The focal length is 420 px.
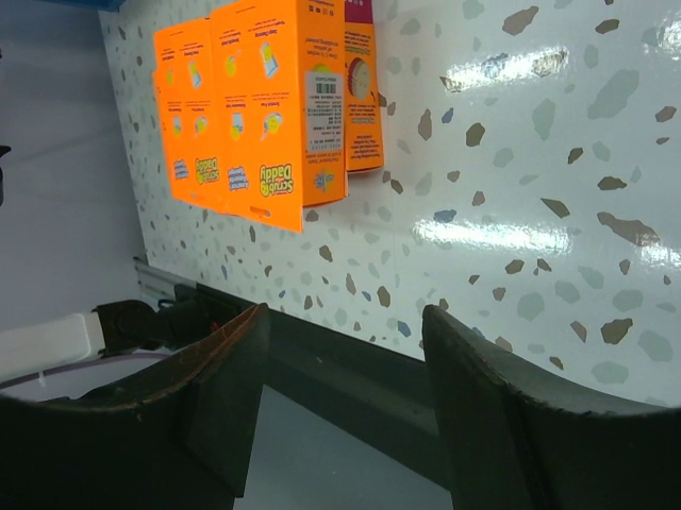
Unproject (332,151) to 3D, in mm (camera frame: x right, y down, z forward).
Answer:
(-11, -75, 283)

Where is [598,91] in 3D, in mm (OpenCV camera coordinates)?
(132, -90, 219)

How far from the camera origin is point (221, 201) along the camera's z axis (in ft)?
1.170

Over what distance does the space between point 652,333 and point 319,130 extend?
0.228m

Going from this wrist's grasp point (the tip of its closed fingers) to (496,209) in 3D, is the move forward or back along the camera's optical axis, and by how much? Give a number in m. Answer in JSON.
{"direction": "forward", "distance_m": 0.125}

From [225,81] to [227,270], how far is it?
30.1 centimetres

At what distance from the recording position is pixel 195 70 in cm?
33.5

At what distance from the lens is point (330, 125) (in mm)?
276

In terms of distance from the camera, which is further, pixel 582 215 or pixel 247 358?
pixel 582 215

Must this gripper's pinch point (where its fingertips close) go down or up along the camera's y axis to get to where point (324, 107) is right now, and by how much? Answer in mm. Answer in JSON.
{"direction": "up", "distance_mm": 117}

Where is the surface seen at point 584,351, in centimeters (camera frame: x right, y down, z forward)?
(14.5, 5.5, 25.5)

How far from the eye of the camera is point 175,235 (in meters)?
0.662

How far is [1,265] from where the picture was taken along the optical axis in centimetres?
67.0

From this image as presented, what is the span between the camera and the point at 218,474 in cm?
9.0

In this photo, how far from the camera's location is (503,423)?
7.2 cm

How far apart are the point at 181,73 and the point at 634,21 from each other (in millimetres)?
322

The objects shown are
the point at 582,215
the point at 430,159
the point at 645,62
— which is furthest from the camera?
the point at 430,159

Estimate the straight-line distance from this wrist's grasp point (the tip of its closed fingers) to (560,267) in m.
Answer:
0.168

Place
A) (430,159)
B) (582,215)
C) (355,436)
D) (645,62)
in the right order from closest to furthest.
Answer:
(645,62) → (582,215) → (430,159) → (355,436)

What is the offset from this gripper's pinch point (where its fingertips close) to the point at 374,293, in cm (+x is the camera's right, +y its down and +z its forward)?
(2.4, 1.1, 22.5)

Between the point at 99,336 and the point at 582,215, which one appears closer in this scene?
the point at 582,215

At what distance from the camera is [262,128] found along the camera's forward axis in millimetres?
289

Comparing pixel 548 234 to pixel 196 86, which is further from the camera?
pixel 196 86

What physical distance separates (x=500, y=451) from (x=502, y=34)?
249 millimetres

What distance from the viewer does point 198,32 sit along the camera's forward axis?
31.8 cm

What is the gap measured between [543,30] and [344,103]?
0.123 metres

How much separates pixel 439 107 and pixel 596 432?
0.891ft
